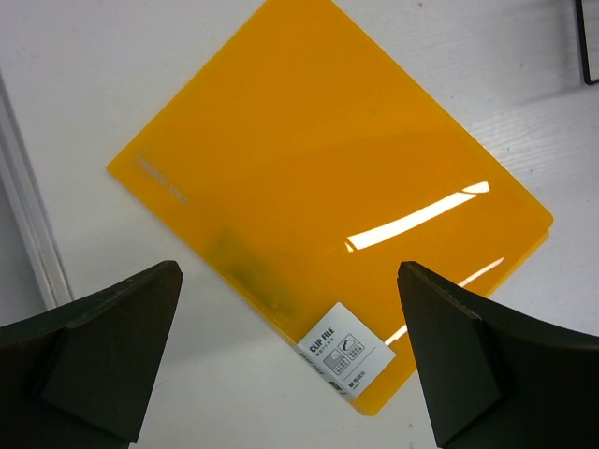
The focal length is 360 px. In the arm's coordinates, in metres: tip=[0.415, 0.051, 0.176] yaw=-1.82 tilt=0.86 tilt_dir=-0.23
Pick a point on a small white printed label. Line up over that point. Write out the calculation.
Small white printed label: at (342, 350)
Where the gripper would land: (299, 239)
Offset right in the image ≈ 0.038 m
Offset up in the image ≈ -0.099 m
Image right, in the arm's axes = (cos(yaw), sin(yaw)) = (cos(-1.82), sin(-1.82)) = (-0.247, -0.969)
Image up, in the arm's axes = (-sin(yaw), cos(yaw)) = (0.969, -0.247)
Move = offset right × image right + offset up × image up = 0.038 × (-0.247, -0.969) + (-0.099) × (0.969, -0.247) = (-0.105, -0.012) m
Target = tip + move = (0.415, 0.051) + (-0.105, -0.012) = (0.310, 0.039) m
Length of the move = √((-0.105)² + (-0.012)²) = 0.106 m
Lined up to begin with (within 0.02 m)? 0.106 ≥ 0.02, so no
